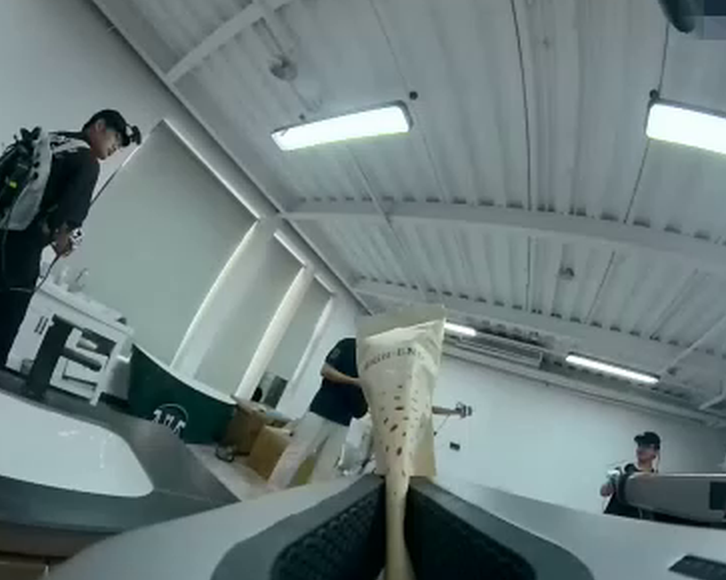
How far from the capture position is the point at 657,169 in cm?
131.6

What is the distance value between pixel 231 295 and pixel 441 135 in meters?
2.820

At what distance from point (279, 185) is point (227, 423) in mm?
2787

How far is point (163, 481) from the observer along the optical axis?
1.678 feet

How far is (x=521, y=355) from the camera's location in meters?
4.004

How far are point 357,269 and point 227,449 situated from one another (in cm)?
310.8

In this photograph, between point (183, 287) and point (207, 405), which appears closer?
point (207, 405)

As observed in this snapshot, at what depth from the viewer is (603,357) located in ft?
10.825

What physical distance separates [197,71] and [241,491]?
12.387 feet

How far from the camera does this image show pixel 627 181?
1.512 metres

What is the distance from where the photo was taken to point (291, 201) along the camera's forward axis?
3693 mm

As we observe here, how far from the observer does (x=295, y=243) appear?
4.221m

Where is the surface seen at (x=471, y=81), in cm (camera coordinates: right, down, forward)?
(61.3, -127.2, 157.7)

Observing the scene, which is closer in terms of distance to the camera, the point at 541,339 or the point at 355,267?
the point at 541,339

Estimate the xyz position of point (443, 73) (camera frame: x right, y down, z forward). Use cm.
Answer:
(45.5, -134.0, 162.3)

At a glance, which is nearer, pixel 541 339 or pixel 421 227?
pixel 421 227

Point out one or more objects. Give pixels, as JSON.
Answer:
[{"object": "tube", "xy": [405, 393]}]

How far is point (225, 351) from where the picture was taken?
12.023ft
